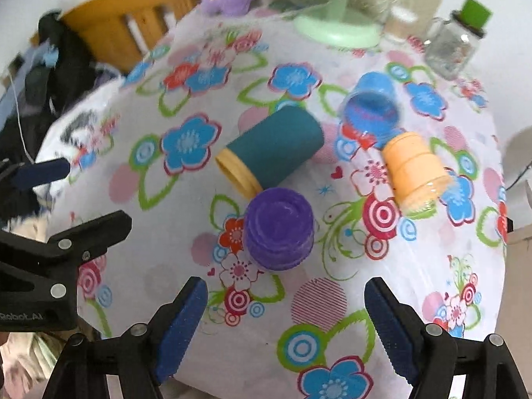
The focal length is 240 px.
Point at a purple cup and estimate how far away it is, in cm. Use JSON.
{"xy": [279, 216], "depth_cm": 18.1}
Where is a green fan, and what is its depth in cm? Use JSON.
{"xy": [323, 21], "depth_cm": 33.9}
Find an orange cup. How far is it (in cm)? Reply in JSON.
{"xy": [420, 180], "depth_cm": 21.1}
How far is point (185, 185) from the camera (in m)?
0.271
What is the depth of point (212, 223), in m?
0.259
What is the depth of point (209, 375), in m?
0.213
